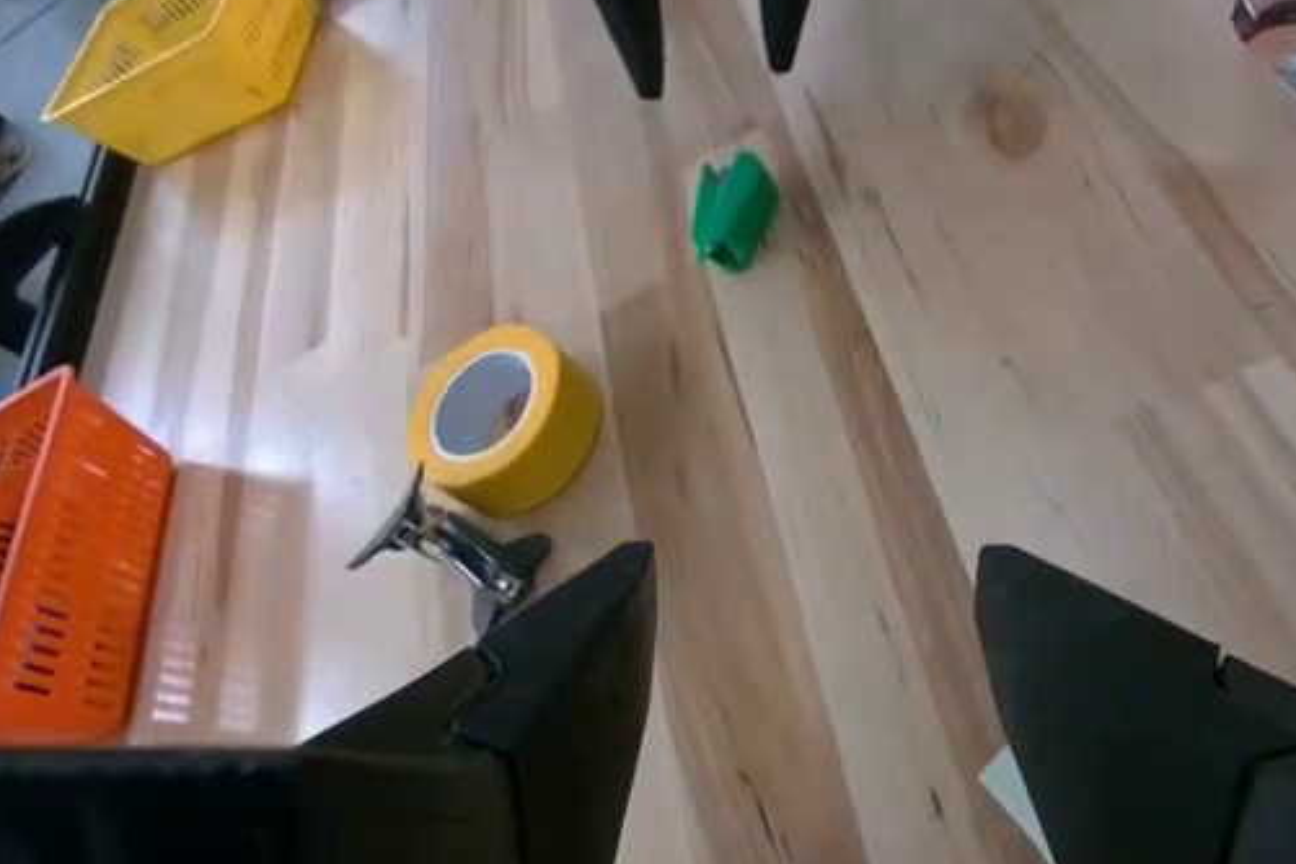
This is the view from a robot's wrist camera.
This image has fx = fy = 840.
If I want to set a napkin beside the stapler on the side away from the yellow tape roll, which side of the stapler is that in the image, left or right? right
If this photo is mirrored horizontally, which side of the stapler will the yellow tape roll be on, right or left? right
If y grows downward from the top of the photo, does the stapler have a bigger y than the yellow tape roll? no
